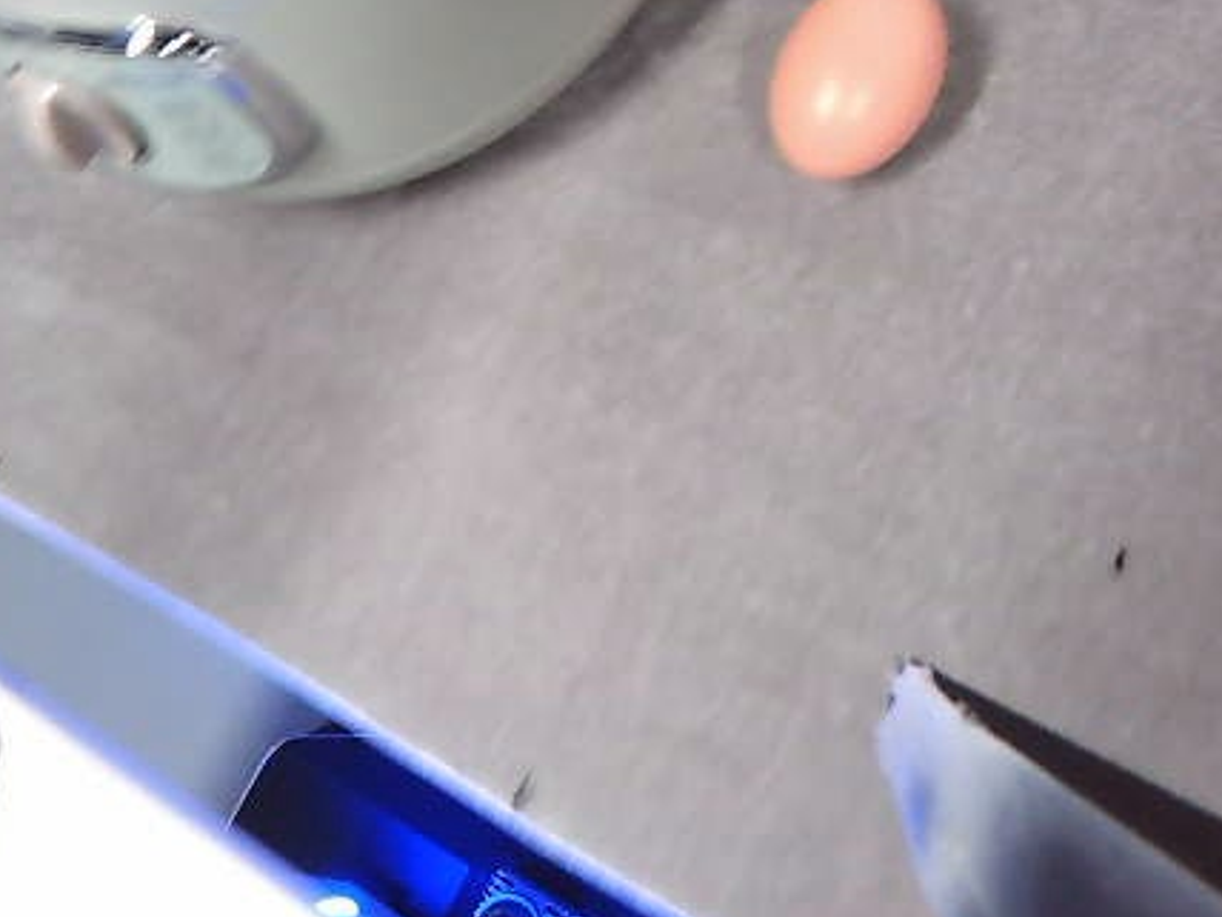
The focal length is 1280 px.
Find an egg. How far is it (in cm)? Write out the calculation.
Position in the image: (863, 61)
Endpoints: (786, 38), (929, 110)
Span in pixels = √((929 - 786)² + (110 - 38)²) = 160 px
Physical span ≈ 4.3 cm
Distance = focal length × physical span / span in pixels = 1280 × 4.3 / 160 = 34.4 cm
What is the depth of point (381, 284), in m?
0.41
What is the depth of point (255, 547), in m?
0.40
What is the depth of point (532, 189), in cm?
40.3
